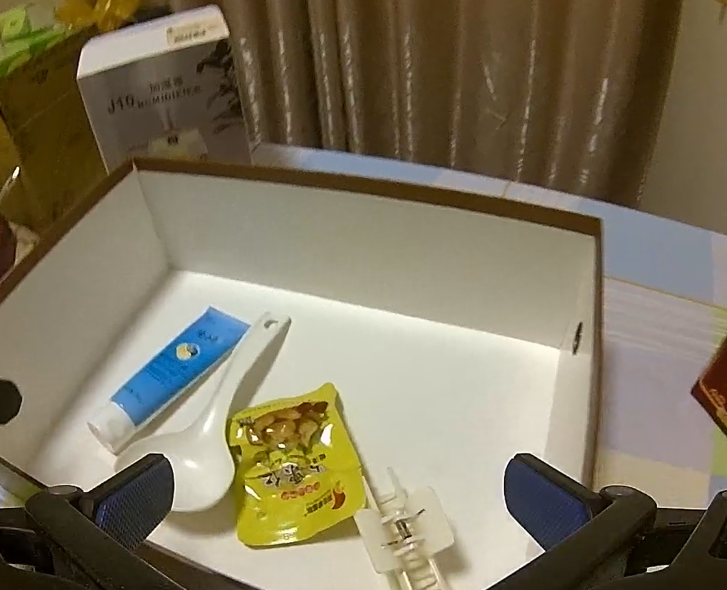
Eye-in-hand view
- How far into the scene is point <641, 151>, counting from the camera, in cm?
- 124.8 cm
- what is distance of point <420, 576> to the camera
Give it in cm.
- 23.9 cm
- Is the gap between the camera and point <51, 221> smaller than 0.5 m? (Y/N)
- N
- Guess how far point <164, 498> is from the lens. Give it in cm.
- 11.3 cm
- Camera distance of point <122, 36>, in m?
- 0.419 m
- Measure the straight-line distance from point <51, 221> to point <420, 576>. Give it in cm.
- 116.0 cm
